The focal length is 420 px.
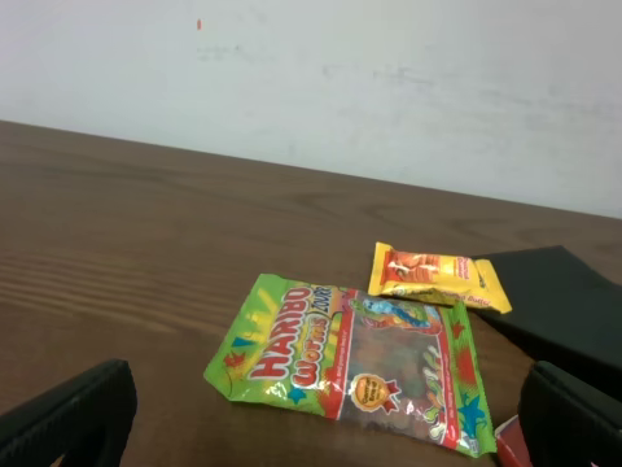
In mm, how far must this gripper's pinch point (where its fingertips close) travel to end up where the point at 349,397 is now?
189

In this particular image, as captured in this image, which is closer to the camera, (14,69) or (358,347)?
(358,347)

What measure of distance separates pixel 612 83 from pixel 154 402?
0.615 meters

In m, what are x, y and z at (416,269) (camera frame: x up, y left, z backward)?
(-0.033, -0.097, -0.384)

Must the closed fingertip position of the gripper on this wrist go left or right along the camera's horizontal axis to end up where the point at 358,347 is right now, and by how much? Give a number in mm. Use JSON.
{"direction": "right", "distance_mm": 32}

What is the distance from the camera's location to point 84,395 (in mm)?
79

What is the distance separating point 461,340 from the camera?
318mm

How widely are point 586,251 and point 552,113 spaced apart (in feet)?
0.605

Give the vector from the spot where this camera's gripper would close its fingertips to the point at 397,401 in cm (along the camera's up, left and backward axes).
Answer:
(-7.4, -5.3, -17.3)

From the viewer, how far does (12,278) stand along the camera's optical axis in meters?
0.350

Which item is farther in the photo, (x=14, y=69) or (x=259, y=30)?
(x=14, y=69)

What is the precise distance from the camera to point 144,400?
27.0cm

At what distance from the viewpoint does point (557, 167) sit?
0.577 metres

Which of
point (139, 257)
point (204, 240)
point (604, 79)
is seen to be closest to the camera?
point (139, 257)

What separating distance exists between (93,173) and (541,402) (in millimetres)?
550

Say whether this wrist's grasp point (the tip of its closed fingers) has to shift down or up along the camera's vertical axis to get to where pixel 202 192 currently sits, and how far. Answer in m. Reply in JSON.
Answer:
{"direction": "up", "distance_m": 0.083}

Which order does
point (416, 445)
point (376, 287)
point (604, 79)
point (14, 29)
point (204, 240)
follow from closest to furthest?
point (416, 445), point (376, 287), point (204, 240), point (604, 79), point (14, 29)

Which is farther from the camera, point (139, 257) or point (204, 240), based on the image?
point (204, 240)

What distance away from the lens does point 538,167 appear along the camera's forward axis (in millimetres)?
580

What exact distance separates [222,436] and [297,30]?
46.3 centimetres

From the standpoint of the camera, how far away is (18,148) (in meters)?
0.557

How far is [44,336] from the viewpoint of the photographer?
11.96 inches

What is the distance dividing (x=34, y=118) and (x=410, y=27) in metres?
0.545

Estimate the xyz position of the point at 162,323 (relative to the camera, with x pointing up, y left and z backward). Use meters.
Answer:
(-0.070, 0.114, -0.328)

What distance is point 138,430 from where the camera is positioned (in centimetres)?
25.3

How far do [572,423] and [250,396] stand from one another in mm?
228

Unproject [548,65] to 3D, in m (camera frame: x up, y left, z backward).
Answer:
(0.210, -0.297, -0.512)
